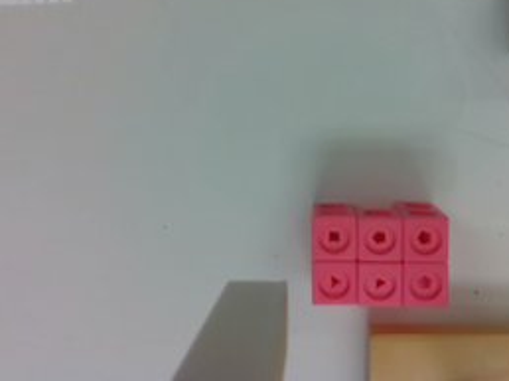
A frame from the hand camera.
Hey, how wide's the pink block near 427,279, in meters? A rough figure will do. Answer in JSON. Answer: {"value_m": 0.02}
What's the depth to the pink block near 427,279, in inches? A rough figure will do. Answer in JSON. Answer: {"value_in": 10}
